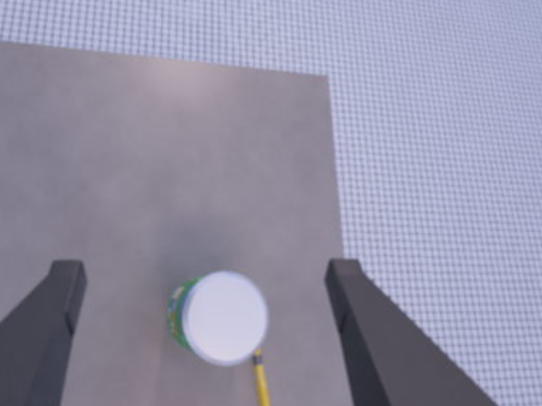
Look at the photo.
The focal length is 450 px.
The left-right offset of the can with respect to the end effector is 1.1 cm right.
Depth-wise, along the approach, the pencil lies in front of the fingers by 12.8 cm.
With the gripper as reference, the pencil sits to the right.
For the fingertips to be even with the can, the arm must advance 12.3 cm.
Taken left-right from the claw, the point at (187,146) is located 2.0 cm left.
